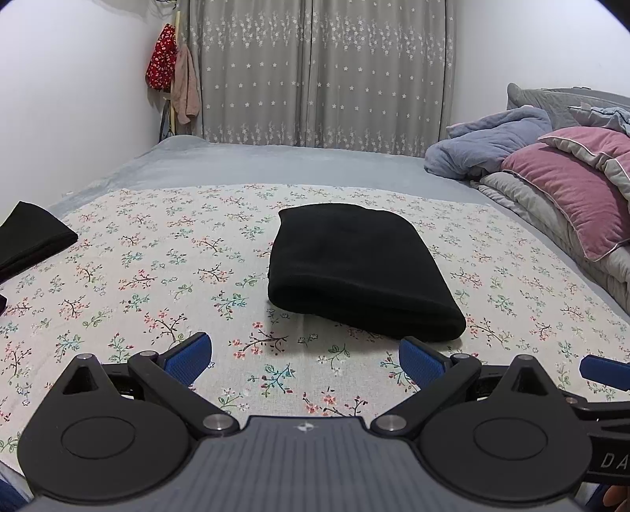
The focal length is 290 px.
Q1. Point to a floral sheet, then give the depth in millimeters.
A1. (x=158, y=276), 366 mm

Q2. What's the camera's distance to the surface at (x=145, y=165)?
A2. ~976 mm

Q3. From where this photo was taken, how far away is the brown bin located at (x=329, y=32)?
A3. I can't spot any brown bin.

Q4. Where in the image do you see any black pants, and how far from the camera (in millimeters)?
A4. (x=354, y=268), 302 mm

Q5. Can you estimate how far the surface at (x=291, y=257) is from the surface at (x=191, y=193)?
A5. ~455 mm

